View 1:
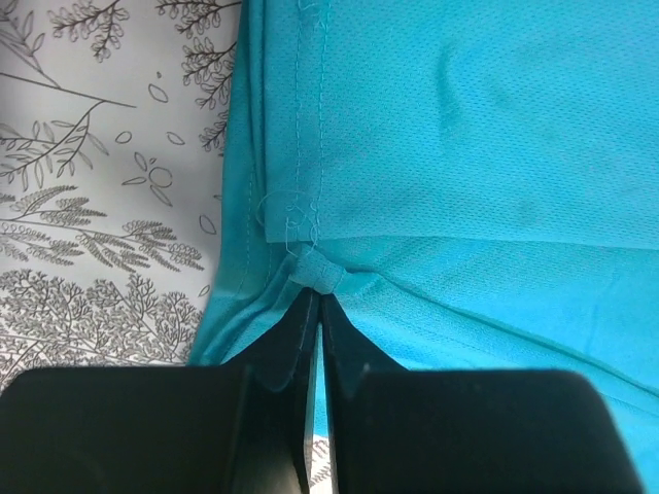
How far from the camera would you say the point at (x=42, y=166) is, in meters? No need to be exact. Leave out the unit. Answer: 0.15
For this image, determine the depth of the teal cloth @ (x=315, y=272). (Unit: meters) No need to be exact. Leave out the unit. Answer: 0.14
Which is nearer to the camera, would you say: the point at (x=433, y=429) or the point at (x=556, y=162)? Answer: point at (x=433, y=429)
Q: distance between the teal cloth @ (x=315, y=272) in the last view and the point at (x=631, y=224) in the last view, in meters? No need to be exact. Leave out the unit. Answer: 0.11
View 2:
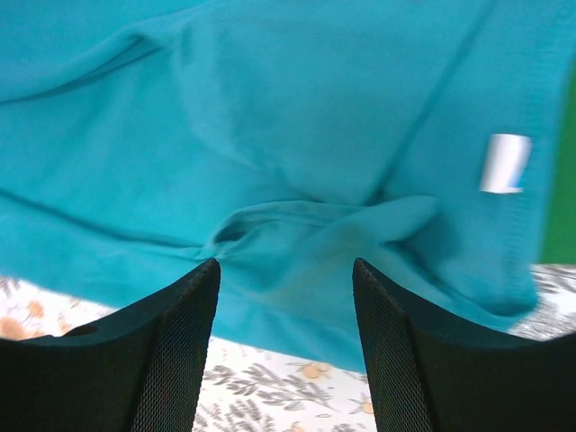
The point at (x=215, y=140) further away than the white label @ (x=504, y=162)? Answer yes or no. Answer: Yes
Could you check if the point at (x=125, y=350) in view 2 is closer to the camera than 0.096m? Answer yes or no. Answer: Yes
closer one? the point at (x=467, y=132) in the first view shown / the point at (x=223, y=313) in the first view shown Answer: point at (x=467, y=132) in the first view shown
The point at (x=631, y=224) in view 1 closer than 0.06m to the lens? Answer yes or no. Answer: No
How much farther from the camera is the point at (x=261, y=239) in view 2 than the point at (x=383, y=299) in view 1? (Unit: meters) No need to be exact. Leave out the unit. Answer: 0.08
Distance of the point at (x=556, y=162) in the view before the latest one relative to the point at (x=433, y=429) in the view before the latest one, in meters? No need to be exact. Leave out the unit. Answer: 0.13
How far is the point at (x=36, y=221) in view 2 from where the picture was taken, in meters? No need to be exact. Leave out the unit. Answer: 0.30
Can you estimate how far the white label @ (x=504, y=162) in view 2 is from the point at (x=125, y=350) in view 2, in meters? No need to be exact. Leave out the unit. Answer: 0.17
